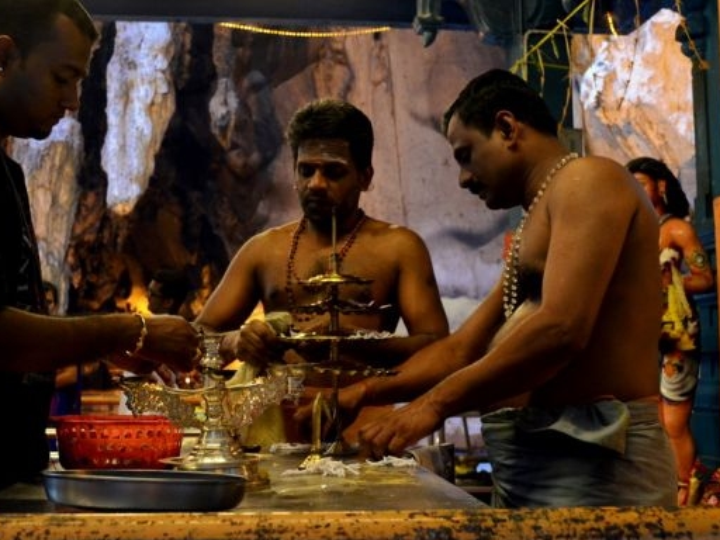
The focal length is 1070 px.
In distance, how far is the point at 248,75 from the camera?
1771cm

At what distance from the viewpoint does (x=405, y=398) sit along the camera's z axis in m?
3.11

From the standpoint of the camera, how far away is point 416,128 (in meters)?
17.3

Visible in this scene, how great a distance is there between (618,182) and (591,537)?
142 centimetres

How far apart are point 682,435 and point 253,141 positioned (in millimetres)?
11598

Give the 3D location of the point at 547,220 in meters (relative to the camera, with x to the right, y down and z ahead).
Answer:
(0.47, -0.13, 2.70)

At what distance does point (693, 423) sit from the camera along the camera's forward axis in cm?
763

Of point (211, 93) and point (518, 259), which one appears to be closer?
point (518, 259)

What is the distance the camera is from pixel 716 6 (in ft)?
22.8

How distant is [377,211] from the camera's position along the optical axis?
16867mm

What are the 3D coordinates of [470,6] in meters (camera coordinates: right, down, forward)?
(0.79, -1.89, 7.69)

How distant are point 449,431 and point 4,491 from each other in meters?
14.5

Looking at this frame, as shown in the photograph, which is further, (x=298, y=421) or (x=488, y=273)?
(x=488, y=273)

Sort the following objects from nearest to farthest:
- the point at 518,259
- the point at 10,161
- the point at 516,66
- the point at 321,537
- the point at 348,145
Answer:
the point at 321,537 → the point at 10,161 → the point at 518,259 → the point at 348,145 → the point at 516,66

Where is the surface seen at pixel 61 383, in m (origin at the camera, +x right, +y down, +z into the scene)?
(-2.02, 0.76, 7.14)

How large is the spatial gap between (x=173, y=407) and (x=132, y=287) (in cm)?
1547

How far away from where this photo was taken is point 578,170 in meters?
2.64

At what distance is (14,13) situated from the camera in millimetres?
2197

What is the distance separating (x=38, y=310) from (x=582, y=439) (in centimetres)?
125

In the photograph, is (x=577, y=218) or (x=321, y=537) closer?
(x=321, y=537)

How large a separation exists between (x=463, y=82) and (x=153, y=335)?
15.8 metres

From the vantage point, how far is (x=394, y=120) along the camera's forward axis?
17395 mm

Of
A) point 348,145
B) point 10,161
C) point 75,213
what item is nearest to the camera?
point 10,161
